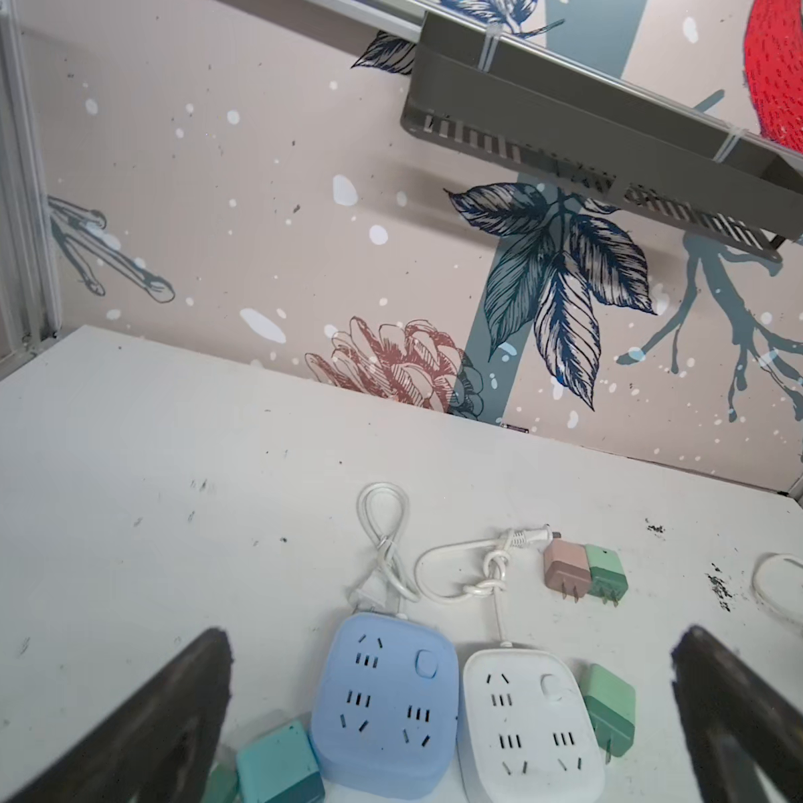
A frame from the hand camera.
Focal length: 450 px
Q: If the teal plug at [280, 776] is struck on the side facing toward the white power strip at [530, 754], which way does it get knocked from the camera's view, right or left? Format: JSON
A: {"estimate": "left"}
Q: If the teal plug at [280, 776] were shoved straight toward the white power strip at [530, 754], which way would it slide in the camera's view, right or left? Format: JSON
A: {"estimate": "right"}
